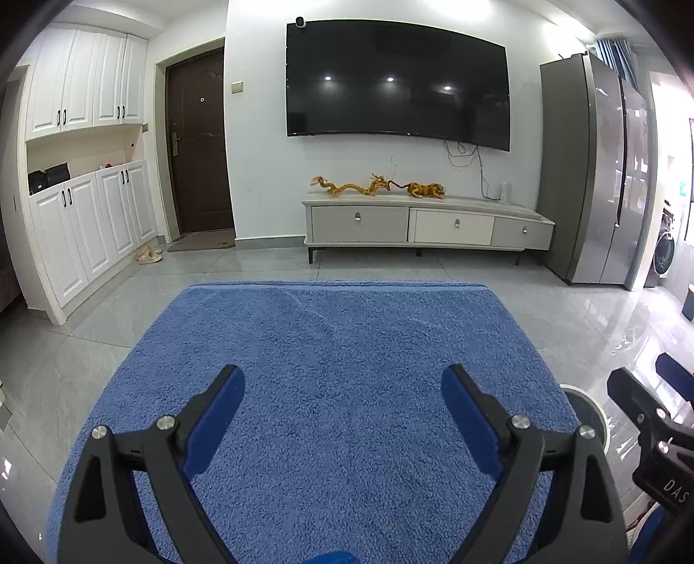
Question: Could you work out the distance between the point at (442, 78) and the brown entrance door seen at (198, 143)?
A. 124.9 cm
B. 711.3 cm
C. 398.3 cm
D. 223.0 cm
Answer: D

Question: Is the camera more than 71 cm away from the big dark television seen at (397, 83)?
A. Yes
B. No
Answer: A

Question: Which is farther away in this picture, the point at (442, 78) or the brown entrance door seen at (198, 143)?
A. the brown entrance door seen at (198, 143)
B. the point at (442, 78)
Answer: A

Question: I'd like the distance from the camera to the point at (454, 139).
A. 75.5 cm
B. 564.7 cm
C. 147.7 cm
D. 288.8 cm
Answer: C

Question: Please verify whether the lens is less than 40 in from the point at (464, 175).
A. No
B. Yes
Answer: A

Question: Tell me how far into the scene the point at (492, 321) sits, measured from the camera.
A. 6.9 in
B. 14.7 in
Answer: B

